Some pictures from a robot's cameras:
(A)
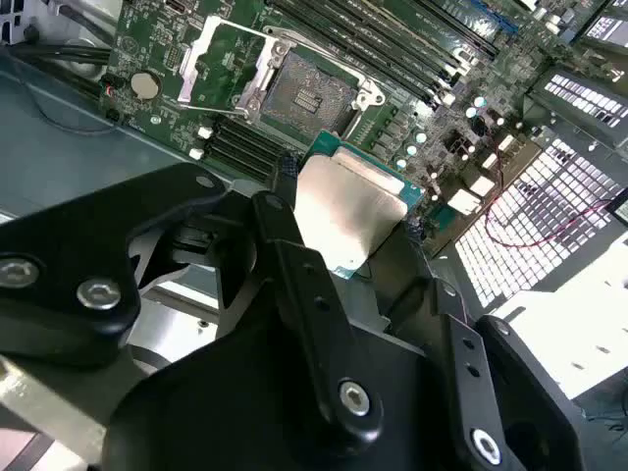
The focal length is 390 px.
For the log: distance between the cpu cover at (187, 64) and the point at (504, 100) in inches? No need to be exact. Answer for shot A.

9

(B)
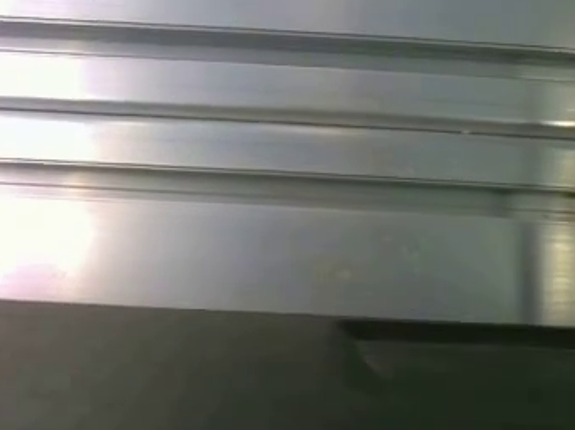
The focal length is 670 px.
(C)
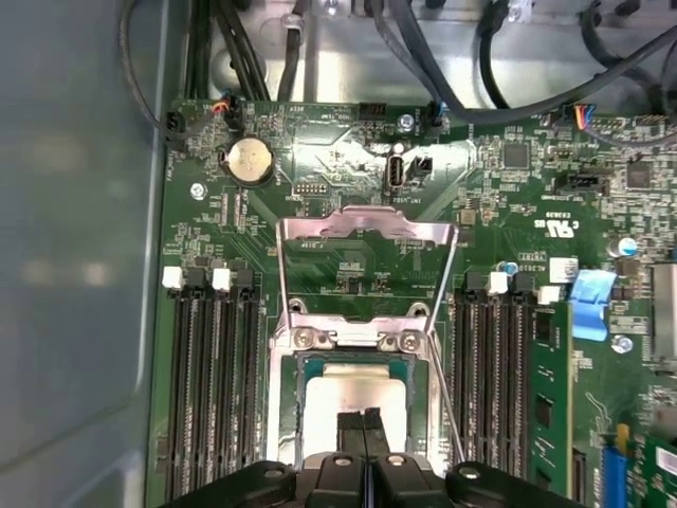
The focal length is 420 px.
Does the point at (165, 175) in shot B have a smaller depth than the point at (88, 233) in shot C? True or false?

False

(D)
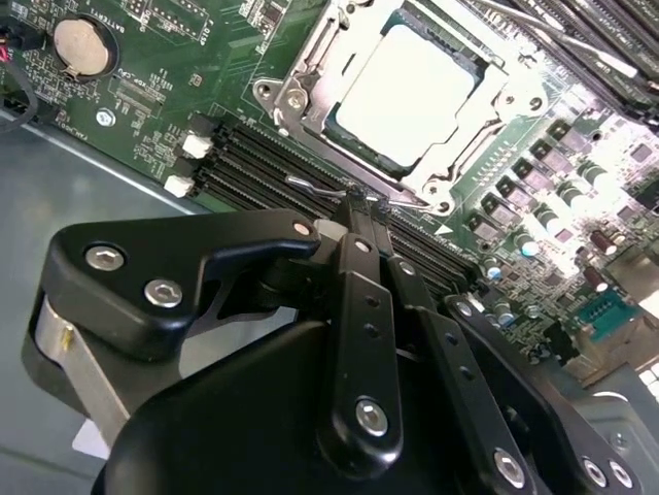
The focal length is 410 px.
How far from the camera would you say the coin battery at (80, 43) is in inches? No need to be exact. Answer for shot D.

6

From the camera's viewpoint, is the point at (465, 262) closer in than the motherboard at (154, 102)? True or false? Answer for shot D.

False

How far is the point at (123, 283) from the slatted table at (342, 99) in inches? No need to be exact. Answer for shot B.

3

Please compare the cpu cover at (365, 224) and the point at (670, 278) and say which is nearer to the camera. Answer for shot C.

cpu cover at (365, 224)

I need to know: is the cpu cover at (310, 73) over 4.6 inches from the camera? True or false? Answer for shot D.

True

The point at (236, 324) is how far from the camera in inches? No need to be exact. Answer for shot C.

7

